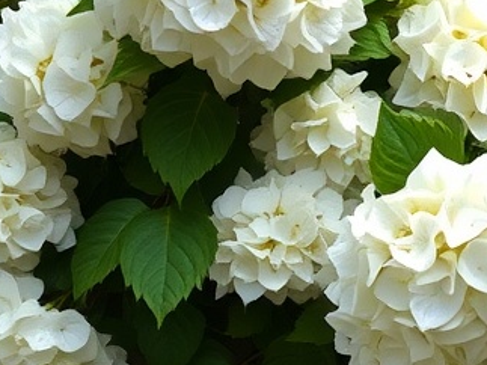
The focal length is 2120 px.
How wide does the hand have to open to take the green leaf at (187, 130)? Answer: To grasp the green leaf at (187, 130), the gripper must open about 0.09m.
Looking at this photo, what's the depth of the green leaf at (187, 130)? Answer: The range from the camera to the green leaf at (187, 130) is 2.08m.
